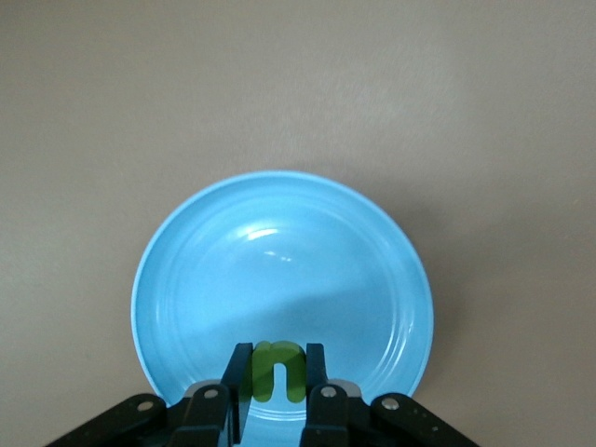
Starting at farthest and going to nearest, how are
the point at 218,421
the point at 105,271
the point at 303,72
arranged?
the point at 105,271
the point at 303,72
the point at 218,421

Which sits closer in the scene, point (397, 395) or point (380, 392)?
point (397, 395)

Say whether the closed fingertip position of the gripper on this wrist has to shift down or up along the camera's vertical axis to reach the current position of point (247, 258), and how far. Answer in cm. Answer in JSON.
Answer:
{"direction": "up", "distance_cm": 4.1}

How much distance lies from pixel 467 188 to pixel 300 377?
0.17m

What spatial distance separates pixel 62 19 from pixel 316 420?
0.29 m

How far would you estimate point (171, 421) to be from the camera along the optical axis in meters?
0.11

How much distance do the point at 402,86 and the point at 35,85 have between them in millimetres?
253

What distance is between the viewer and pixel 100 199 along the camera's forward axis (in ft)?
0.85

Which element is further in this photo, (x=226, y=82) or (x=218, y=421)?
(x=226, y=82)

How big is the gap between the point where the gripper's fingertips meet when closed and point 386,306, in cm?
10.4

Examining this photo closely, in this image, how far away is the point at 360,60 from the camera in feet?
0.77

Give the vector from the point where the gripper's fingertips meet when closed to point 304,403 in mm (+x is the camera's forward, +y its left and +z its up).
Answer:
(88, -13, -61)

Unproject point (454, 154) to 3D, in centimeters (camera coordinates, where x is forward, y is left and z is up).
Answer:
(23.9, -10.2, 4.9)

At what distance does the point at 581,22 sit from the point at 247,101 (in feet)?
0.71

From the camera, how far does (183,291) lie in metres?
0.25

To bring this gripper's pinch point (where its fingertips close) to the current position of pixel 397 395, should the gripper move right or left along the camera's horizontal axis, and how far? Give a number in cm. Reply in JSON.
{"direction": "right", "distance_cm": 4.0}

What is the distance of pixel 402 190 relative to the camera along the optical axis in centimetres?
24.4

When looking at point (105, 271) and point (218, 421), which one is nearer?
point (218, 421)

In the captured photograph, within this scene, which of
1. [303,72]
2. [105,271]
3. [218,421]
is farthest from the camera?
[105,271]

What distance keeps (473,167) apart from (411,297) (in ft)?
0.32

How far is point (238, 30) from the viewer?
23.8cm

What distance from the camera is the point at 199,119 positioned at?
9.72 inches

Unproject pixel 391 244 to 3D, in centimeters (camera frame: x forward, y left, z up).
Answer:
(23.0, -5.8, -1.1)

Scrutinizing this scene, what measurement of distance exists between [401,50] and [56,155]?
0.820ft

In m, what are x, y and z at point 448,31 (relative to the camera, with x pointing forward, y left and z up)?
(0.230, -0.095, 0.126)

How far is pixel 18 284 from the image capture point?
269mm

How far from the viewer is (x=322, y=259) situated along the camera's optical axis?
0.805ft
